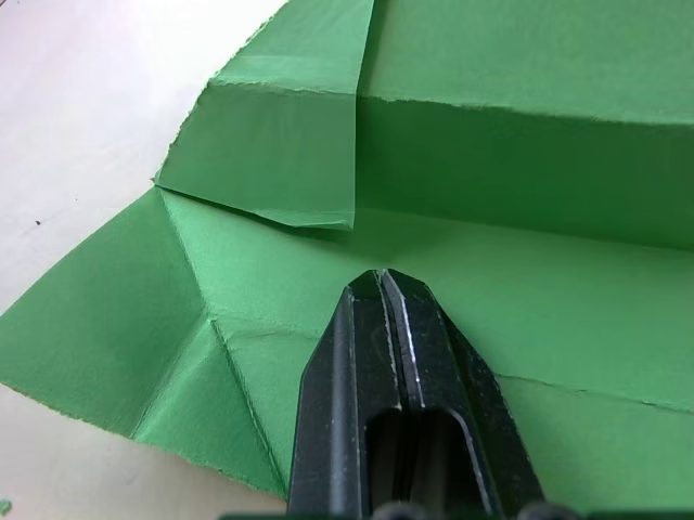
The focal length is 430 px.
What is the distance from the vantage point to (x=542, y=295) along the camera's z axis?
0.10 meters

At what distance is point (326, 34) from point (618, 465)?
105mm

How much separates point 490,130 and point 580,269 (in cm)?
4.0

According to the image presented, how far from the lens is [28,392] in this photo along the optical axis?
77mm

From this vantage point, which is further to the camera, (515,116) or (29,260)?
(29,260)

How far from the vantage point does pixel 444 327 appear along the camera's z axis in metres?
0.07

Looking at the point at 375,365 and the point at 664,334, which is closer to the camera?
the point at 375,365

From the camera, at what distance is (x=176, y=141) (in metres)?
0.11

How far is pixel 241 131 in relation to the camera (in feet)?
0.34

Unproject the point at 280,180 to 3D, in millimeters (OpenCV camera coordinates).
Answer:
(-17, -20, 107)

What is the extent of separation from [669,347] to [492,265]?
39mm

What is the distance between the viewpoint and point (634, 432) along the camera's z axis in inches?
3.17

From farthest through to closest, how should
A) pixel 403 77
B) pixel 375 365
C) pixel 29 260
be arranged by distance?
pixel 29 260 → pixel 403 77 → pixel 375 365

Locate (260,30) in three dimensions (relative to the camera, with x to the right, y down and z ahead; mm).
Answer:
(-21, -56, 104)

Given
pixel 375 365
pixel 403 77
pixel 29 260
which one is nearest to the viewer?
pixel 375 365

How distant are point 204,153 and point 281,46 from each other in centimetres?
3.4

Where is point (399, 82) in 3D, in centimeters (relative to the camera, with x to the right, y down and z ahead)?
(1.1, -3.5, 8.6)

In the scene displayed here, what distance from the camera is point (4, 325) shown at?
81 millimetres

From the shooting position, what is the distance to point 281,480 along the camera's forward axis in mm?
79

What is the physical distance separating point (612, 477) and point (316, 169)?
0.287ft

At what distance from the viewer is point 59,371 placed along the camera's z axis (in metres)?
0.08

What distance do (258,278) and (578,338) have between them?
73 millimetres

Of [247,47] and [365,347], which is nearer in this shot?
[365,347]
